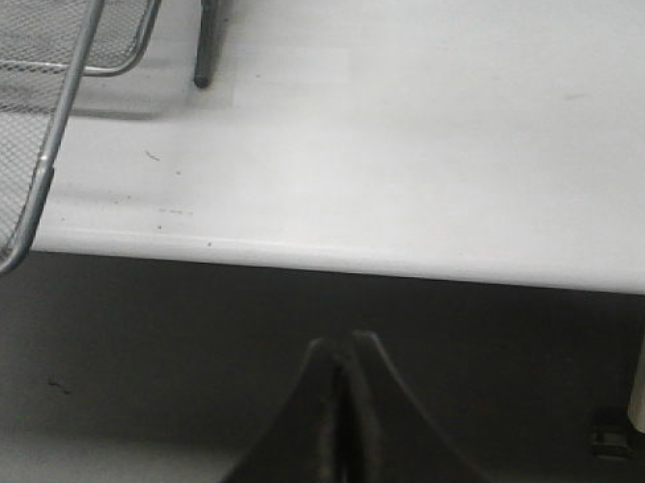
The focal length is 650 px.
Between point (410,482) and point (284,326), the one lying at greater depth is point (284,326).
Between point (624,360) and point (405,252), the one lying at greater depth is point (624,360).
Between point (619,234) and point (45,411), the one lying at greater depth is point (45,411).
